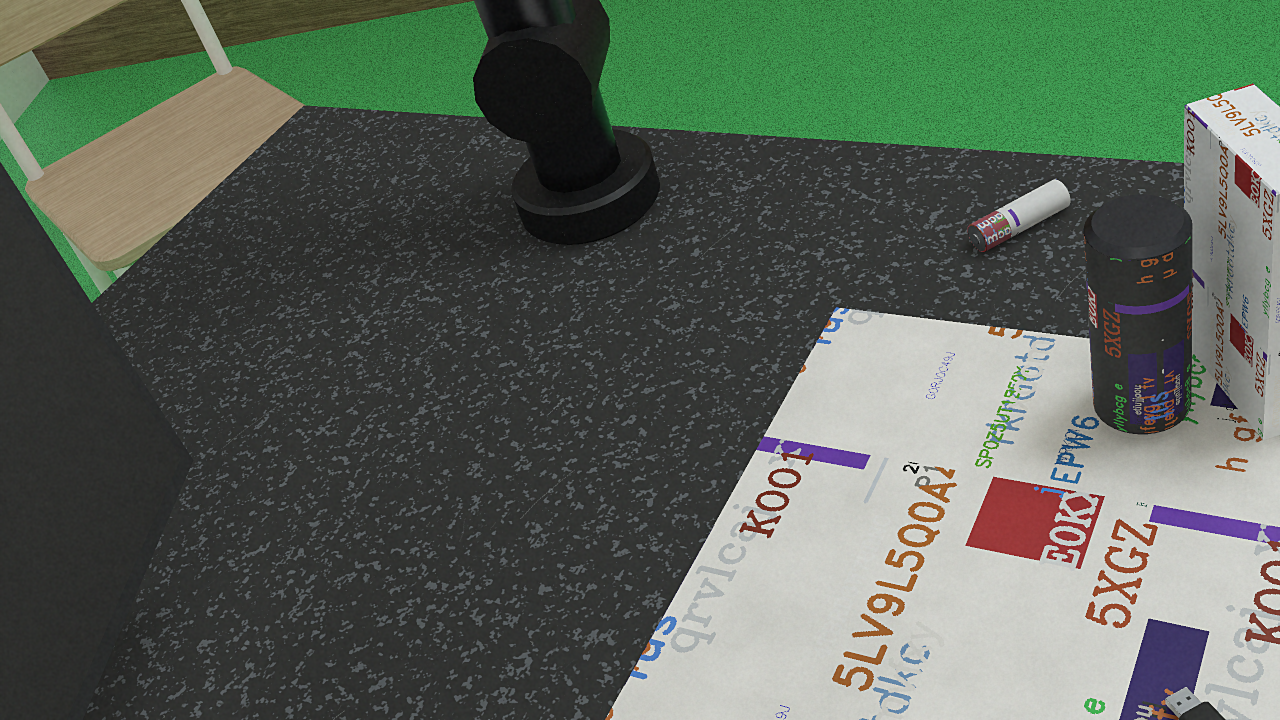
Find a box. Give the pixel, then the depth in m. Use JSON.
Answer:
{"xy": [1236, 247], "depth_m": 0.719}

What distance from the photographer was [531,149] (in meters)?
1.053

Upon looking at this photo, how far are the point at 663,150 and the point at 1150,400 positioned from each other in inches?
19.51

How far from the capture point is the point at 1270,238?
67.7cm

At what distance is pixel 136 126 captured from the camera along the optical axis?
97.04 inches

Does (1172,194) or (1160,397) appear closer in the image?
(1160,397)

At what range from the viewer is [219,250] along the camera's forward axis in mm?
1196

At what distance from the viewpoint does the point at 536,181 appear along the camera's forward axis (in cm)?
108.5

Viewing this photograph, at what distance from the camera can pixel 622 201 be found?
105.0 cm

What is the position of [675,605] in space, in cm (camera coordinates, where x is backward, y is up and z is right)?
(-77.9, -13.7, 2.0)

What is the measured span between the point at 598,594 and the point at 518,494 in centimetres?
10.7

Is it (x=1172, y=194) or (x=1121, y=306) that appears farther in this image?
(x=1172, y=194)

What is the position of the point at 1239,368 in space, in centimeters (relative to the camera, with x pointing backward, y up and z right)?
(-76.3, -0.5, 32.8)

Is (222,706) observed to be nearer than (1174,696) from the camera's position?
No

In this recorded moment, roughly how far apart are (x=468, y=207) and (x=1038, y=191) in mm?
459

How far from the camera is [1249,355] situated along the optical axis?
29.32 inches

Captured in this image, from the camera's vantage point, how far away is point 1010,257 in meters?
0.931

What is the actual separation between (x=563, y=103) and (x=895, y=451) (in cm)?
35.5
